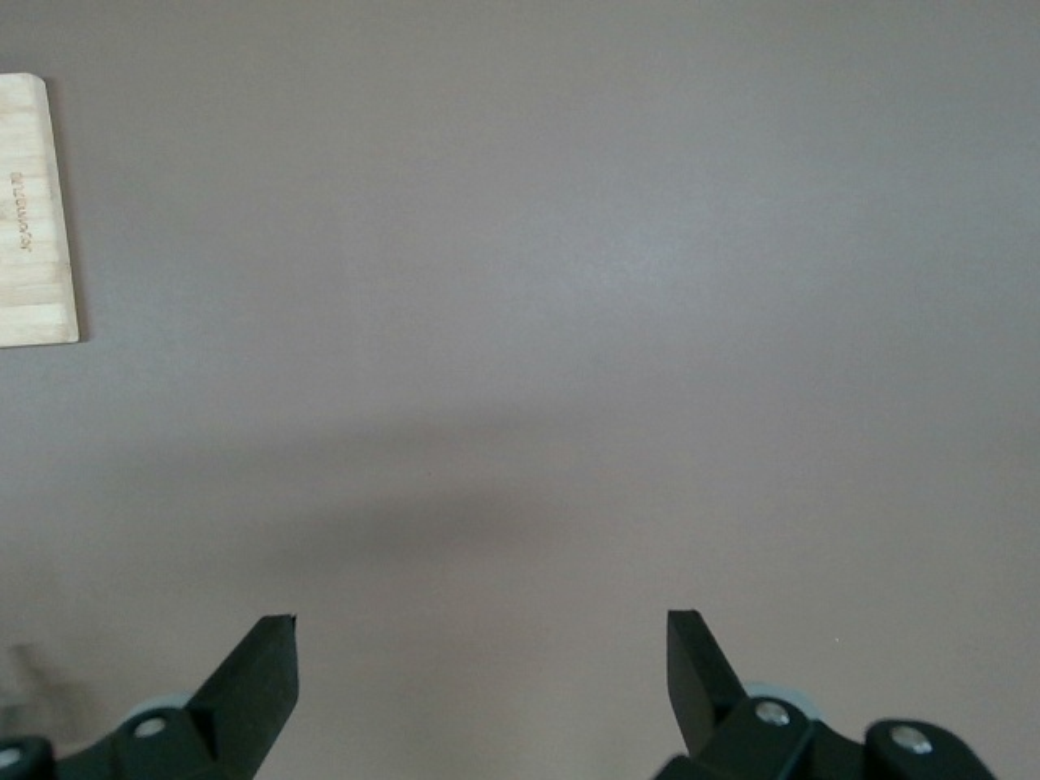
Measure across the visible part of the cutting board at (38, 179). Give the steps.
Actual size ~ 23.6 cm
Edge pixels: (38, 343), (39, 78)
Apparent size = sqrt((39 - 38)**2 + (343 - 78)**2) = 265 px
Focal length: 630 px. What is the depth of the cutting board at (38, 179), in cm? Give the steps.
Depth = focal length * actual size / apparent size = 630 * 23.6 / 265 = 56.1 cm
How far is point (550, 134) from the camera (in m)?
0.560
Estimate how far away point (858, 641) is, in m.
0.597
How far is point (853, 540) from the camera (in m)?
0.588
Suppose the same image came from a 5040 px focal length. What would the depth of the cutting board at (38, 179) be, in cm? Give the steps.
Depth = focal length * actual size / apparent size = 5040 * 23.6 / 265 = 448.8 cm
